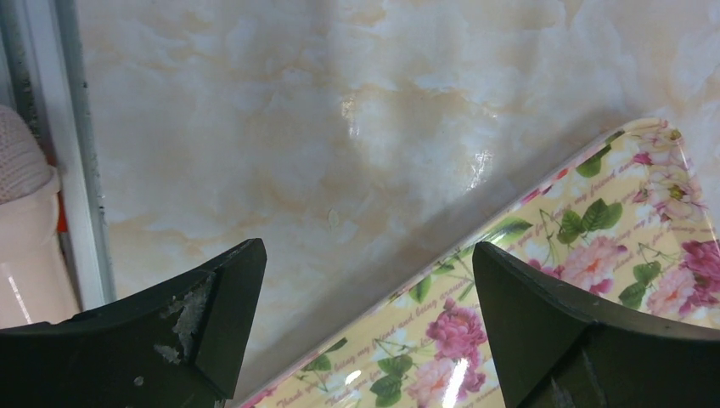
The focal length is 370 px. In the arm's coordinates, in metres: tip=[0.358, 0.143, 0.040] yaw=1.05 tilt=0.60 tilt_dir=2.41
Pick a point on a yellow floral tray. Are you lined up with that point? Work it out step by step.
Yellow floral tray: at (608, 227)
Where the gripper would land if lowered vertically: (358, 231)
Offset right in the image ≈ 0.131 m
Offset up in the image ≈ -0.005 m
Image right, in the arm's axes = (cos(yaw), sin(yaw)) = (cos(1.05), sin(1.05)) = (0.498, 0.867)
Image up, in the arm's axes = (-sin(yaw), cos(yaw)) = (-0.867, 0.498)
Move = offset right × image right + offset up × image up = 0.131 × (0.498, 0.867) + (-0.005) × (-0.867, 0.498) = (0.070, 0.111) m
Target = tip + move = (0.358, 0.143) + (0.070, 0.111) = (0.428, 0.254) m
Length of the move = √(0.070² + 0.111²) = 0.131 m
Lined up (within 0.02 m)? 0.131 ≥ 0.02, so no
